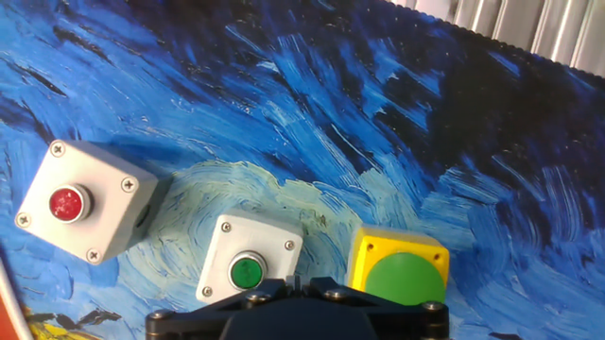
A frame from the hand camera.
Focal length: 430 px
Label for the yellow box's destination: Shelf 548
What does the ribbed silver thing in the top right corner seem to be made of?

Probably metal

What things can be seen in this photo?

There are three boxes with round buttons on a surface with a brushstroke pattern, a ribbed silver thing in a corner, and part of a dark gripper.

closest to cam between the large green dome at (x=402, y=277) and point (x=84, y=49)?

The large green dome at (x=402, y=277).

Estimate depth: the small green button at (x=248, y=262).

12.7 inches.

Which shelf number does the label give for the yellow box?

The label says the yellow box goes on shelf 548.

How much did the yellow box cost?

Can't tell from the photo

